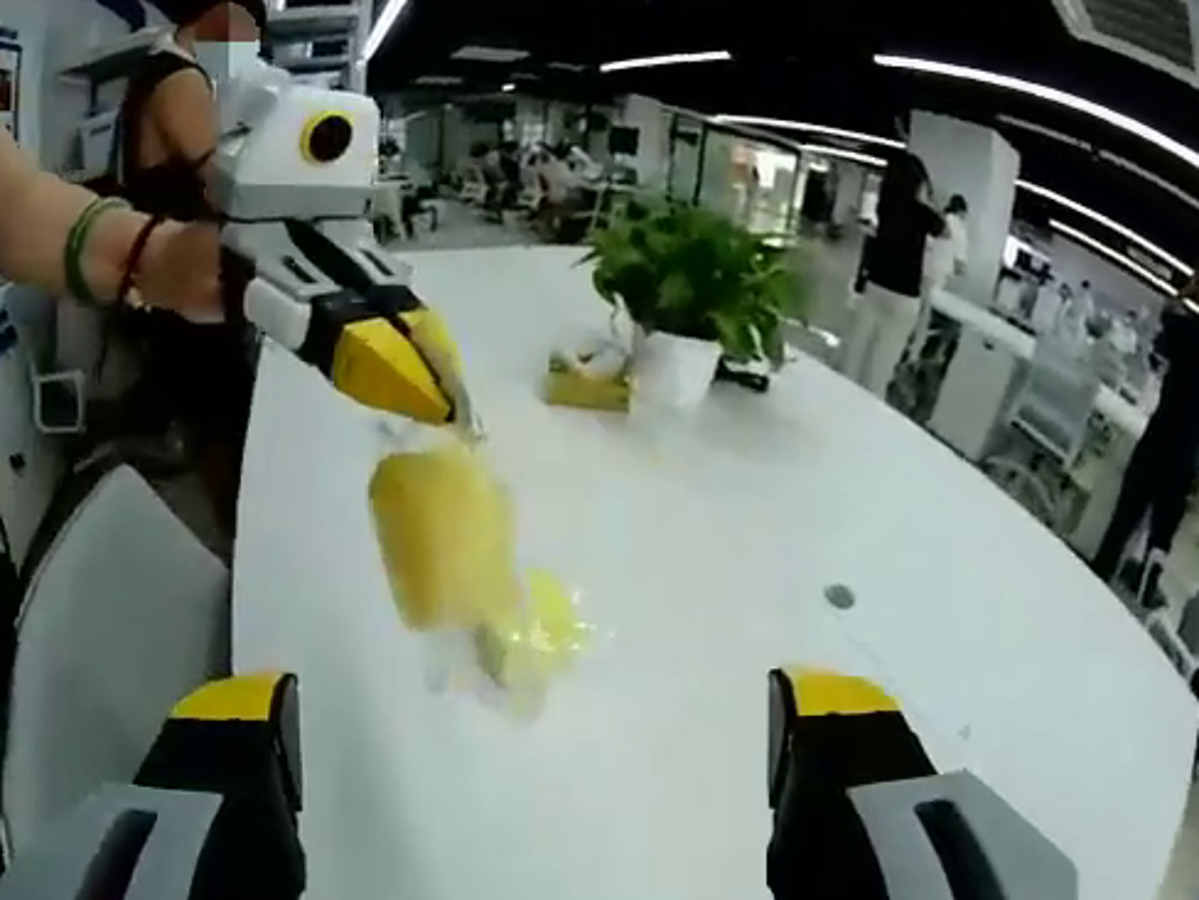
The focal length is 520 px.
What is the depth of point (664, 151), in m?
5.12
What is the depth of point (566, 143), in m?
5.30
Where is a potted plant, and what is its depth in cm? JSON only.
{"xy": [703, 286], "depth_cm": 68.6}
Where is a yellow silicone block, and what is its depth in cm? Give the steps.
Location: (441, 507)
Edges: (427, 452), (468, 626)
Size in pixels = sqrt((468 - 427)^2 + (626 - 452)^2) = 179 px
True size ≈ 7.3 cm
Distance = focal length * true size / size in pixels = 520 * 7.3 / 179 = 21.2 cm
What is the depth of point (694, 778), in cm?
32.8
